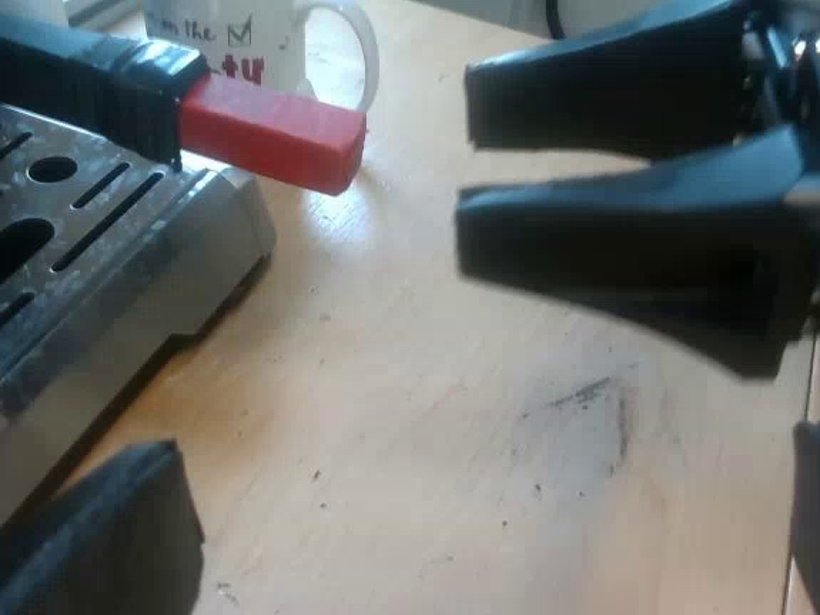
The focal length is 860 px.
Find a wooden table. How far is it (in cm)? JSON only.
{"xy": [428, 400], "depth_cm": 36.1}
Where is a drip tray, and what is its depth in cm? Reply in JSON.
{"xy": [129, 237], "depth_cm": 32.8}
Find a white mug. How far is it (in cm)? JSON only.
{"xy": [228, 2], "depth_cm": 41.2}
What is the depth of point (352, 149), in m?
0.227
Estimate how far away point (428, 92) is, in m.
0.543
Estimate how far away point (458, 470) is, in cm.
33.7
